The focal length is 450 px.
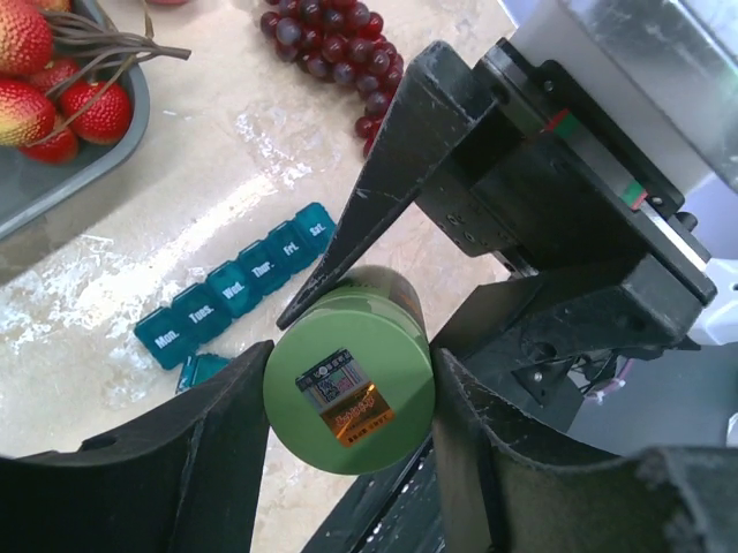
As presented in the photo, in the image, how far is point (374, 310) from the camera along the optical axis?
0.13 m

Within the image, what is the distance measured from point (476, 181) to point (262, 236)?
265 millimetres

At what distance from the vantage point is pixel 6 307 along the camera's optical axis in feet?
0.95

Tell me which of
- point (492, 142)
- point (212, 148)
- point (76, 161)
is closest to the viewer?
point (492, 142)

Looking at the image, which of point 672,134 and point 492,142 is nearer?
point 672,134

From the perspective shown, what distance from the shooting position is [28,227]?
0.986ft

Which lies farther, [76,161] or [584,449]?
[76,161]

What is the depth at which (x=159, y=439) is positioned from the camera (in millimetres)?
72

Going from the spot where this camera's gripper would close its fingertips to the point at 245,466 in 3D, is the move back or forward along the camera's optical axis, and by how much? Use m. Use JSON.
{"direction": "back", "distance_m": 0.044}

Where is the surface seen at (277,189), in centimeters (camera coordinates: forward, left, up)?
(38.6, 8.5, 7.8)

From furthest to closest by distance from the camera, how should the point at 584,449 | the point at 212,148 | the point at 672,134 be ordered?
the point at 212,148 → the point at 672,134 → the point at 584,449

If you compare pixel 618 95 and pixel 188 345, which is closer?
pixel 618 95

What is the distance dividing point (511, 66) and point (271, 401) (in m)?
0.11

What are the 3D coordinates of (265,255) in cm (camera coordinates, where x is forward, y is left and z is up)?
(34.9, 8.6, 1.9)

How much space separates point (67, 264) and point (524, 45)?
12.73 inches

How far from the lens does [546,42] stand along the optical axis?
4.07 inches

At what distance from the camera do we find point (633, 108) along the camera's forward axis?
0.329 feet

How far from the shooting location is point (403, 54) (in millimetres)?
469

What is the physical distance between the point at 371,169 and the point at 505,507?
0.304 feet

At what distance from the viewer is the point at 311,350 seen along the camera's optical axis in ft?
0.41

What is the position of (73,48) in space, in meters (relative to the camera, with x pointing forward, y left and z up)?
(0.273, 0.187, 0.142)

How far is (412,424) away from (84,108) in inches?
10.94

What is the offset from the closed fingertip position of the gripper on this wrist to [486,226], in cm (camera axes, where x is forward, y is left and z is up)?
(1.1, -4.7, 4.3)

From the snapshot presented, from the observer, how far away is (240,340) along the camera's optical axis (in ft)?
1.16

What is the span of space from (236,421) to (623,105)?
0.11m

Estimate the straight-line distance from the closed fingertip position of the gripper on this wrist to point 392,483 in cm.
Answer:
29.9

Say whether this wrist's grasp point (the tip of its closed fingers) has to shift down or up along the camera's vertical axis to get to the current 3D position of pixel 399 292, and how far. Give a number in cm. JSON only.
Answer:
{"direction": "up", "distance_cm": 2.0}
